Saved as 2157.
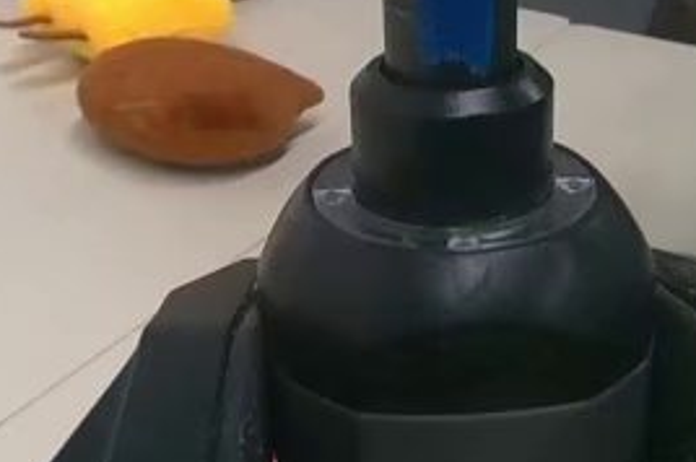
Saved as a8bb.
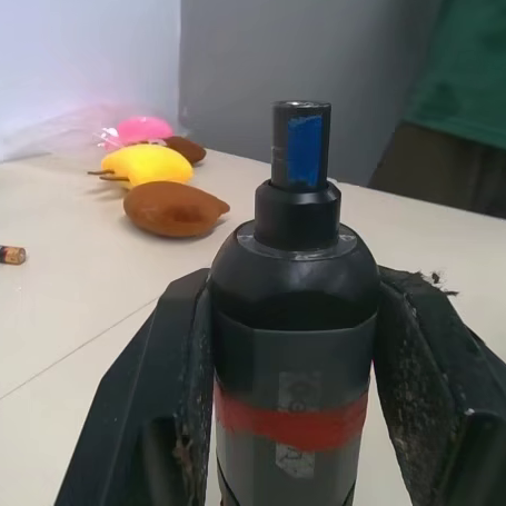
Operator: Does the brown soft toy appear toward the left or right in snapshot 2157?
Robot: left
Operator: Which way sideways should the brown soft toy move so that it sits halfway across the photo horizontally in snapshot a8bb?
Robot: right
